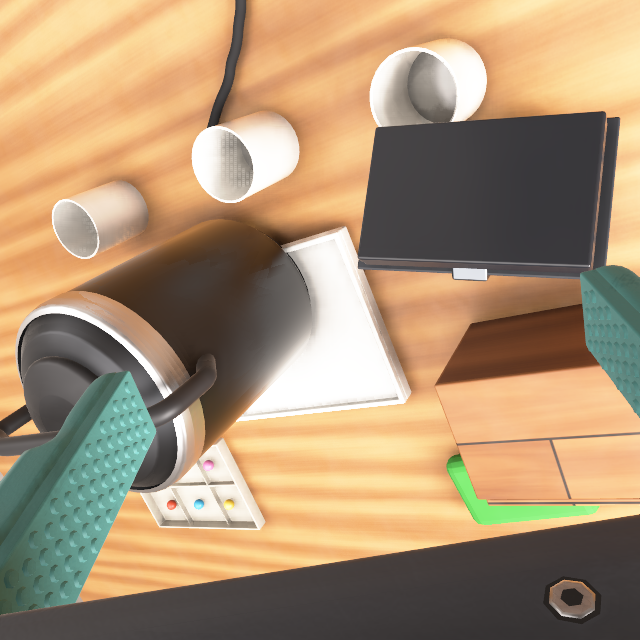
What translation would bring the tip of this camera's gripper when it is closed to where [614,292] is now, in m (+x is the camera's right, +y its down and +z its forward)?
(0.053, -0.015, -0.025)

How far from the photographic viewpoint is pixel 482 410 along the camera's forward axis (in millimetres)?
503

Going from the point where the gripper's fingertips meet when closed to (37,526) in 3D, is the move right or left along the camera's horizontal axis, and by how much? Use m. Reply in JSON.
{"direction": "left", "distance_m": 0.058}

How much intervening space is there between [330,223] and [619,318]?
52.3 cm

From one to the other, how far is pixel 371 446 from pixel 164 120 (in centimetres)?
44.3

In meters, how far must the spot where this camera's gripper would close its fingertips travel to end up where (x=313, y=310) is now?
0.519

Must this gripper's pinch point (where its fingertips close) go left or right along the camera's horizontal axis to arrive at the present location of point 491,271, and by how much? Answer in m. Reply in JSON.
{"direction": "right", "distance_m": 0.104}

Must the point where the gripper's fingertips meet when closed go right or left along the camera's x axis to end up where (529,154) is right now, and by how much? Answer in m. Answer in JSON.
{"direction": "right", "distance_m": 0.123}

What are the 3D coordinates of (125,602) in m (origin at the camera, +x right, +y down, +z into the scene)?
(-0.021, 0.031, 0.067)

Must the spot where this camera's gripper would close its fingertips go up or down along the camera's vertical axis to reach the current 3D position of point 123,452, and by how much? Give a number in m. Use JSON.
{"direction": "down", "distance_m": 0.022}

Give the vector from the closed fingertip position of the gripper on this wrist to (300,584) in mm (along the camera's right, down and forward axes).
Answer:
(-10, 18, -89)

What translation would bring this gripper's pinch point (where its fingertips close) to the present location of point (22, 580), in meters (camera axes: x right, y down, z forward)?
(-0.058, 0.034, -0.049)

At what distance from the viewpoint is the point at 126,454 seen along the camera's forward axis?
14.5cm

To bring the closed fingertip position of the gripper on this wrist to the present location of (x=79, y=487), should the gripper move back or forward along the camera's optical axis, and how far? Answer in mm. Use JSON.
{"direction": "back", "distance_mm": 28}

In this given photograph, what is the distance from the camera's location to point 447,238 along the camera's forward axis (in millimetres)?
399

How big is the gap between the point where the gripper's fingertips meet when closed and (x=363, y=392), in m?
0.544

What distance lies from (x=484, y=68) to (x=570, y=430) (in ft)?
0.975

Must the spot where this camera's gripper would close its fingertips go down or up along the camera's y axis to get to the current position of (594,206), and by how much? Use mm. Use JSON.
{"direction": "up", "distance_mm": 76}

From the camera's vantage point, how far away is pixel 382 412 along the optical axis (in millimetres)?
710

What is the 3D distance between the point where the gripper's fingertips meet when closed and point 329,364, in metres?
0.544
